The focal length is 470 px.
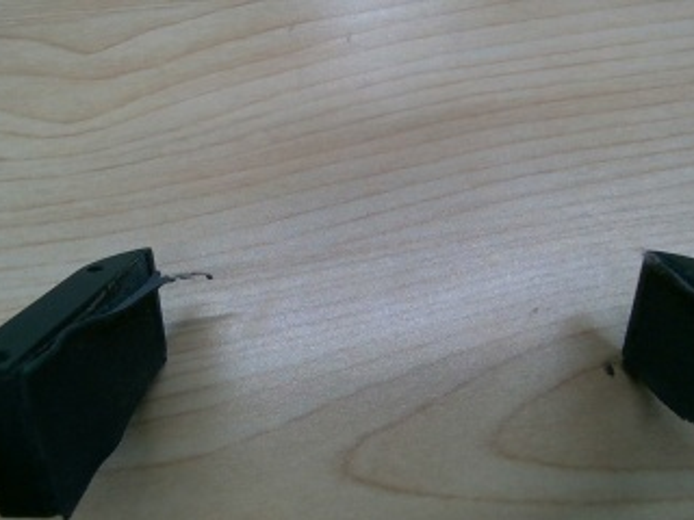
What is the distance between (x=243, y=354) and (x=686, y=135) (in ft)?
0.411

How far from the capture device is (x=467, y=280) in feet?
0.357

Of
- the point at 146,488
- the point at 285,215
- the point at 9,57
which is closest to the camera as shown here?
the point at 146,488

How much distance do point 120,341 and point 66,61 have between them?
103mm

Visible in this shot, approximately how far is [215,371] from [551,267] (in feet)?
0.262

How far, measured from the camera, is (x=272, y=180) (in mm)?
119

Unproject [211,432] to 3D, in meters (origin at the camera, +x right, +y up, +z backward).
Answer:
(-0.028, -0.036, -0.097)

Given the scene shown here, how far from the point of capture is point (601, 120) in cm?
12.5

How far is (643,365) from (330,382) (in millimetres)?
60

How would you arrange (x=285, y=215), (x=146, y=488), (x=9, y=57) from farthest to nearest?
(x=9, y=57)
(x=285, y=215)
(x=146, y=488)

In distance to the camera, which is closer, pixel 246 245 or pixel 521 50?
pixel 246 245

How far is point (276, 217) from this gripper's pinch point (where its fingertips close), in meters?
0.032

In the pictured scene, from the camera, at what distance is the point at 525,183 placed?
118mm

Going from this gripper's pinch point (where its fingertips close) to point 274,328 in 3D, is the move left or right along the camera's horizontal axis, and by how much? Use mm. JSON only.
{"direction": "left", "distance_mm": 25}

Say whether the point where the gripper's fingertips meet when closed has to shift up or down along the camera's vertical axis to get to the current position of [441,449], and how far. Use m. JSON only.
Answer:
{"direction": "down", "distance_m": 0.031}

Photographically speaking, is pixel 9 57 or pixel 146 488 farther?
pixel 9 57

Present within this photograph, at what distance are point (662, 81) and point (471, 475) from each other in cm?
11.7

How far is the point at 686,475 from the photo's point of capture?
9.3 cm

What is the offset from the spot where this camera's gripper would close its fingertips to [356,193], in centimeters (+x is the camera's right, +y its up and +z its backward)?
(-0.7, 2.4, -0.4)

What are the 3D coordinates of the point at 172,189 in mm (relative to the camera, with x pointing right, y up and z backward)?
(-44, 18, -119)

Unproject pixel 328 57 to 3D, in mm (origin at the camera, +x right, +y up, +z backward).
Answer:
(-5, 58, -134)

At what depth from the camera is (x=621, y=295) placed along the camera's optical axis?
0.107 metres

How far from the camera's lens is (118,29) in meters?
0.140

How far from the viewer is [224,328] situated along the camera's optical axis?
105 millimetres

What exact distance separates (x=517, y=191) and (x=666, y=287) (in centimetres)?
4.7

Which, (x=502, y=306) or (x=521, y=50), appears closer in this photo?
(x=502, y=306)

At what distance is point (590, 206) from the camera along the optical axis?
0.116 metres
